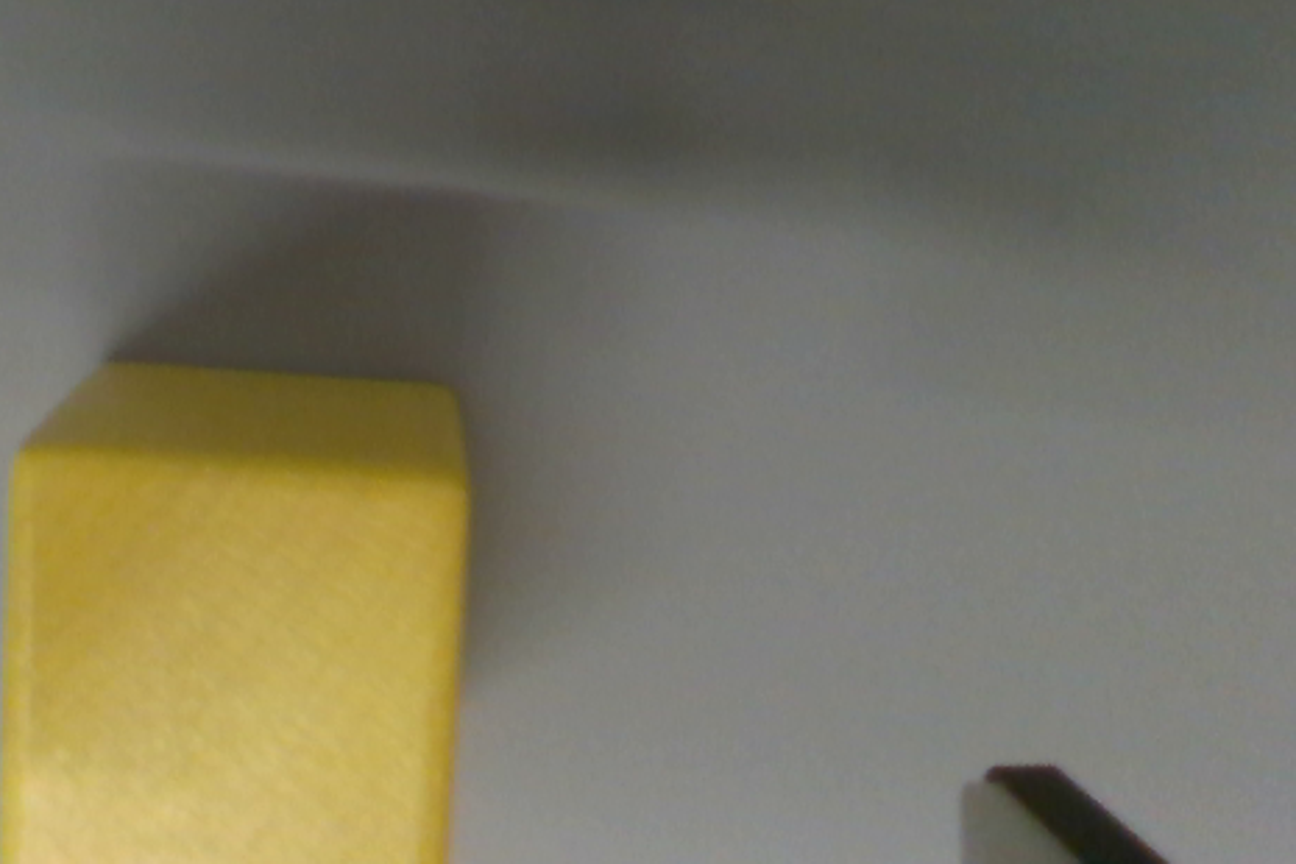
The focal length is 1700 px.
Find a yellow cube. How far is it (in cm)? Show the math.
Position in the image: (241, 542)
Opposite edges: (6, 611), (458, 624)
Size in pixels = √((458 − 6)² + (624 − 611)²) = 452 px
Actual size ≈ 4.3 cm
Distance = focal length × actual size ÷ size in pixels = 1700 × 4.3 ÷ 452 = 16.2 cm
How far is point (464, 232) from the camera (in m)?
0.204
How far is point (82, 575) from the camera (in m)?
0.162
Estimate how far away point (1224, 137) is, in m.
0.203
